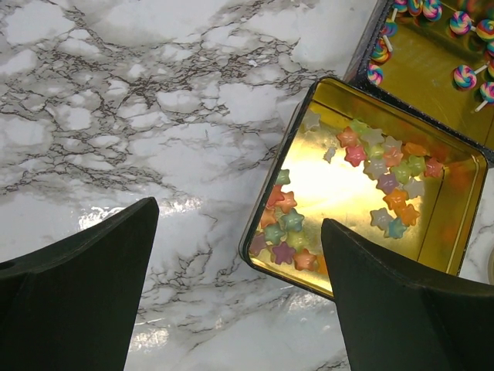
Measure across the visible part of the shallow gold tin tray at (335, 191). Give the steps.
True size ≈ 17.7 cm
Opposite edges: (273, 164), (466, 244)
Size in pixels = sqrt((466 - 273)^2 + (244 - 164)^2) = 209 px
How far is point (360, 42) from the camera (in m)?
0.317
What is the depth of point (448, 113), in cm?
32.0
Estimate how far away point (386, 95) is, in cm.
25.7
